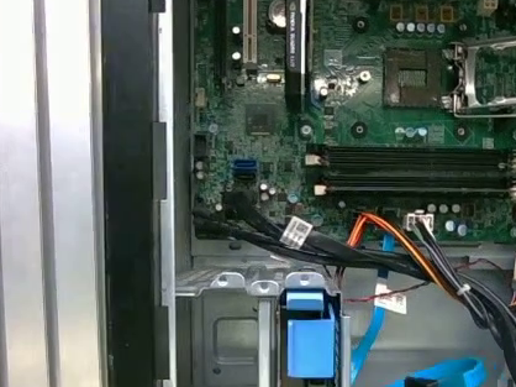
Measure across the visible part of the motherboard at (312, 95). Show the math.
Real size ~ 22.3 cm
Edges: (194, 94), (513, 99)
Size in the image = sqrt((513 - 194)**2 + (99 - 94)**2) = 319 px
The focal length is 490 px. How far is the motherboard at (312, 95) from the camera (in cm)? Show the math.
Distance from the camera = focal length * real size / size in the image = 490 * 22.3 / 319 = 34.3 cm
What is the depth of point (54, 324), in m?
0.375
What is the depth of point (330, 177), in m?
0.346
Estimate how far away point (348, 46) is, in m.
0.351
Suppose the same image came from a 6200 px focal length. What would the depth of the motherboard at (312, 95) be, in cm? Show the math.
Distance from the camera = focal length * real size / size in the image = 6200 * 22.3 / 319 = 433.4 cm
